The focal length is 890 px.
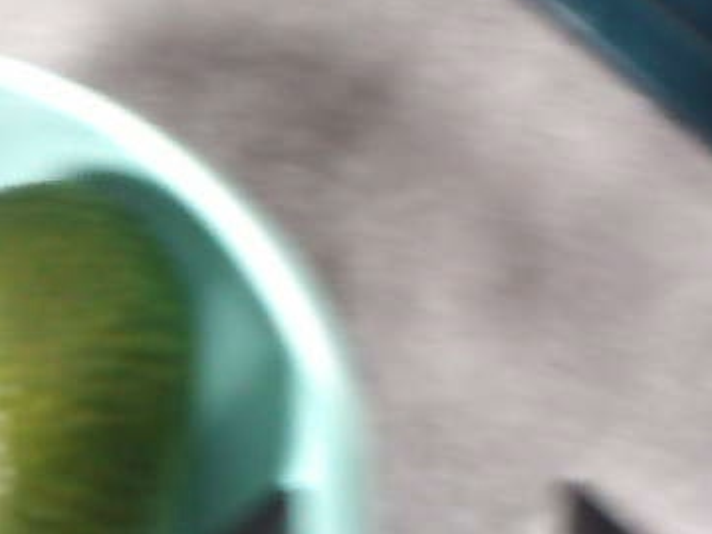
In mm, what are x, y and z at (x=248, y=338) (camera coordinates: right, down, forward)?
(-19, 13, 159)

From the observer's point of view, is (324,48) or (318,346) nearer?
(318,346)

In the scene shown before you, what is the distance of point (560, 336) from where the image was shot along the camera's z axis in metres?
0.151

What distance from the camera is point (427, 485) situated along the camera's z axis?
0.159 meters

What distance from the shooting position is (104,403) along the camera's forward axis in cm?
13.2

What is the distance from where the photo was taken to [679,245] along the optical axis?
0.145 metres

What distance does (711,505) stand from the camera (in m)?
0.147

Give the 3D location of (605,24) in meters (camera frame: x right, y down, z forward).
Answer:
(0.040, -0.039, 0.141)

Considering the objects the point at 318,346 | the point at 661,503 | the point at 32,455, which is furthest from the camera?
the point at 661,503

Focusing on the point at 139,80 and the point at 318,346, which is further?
the point at 139,80

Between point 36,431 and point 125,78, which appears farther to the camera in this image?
point 125,78

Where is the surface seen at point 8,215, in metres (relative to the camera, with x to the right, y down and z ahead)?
(-0.050, -0.007, 0.136)

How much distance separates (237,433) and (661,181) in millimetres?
86

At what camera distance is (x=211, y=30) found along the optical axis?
0.162 m

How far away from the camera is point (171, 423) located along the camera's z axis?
0.142m

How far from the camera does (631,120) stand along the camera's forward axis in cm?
14.6

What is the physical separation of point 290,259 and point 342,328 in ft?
0.051

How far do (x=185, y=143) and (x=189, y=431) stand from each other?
0.052 meters

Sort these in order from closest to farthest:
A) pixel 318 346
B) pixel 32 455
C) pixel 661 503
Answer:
pixel 318 346 < pixel 32 455 < pixel 661 503

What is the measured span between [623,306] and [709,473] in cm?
3.2

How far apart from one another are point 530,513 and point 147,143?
0.093 meters

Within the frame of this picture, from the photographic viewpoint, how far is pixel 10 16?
0.171 meters
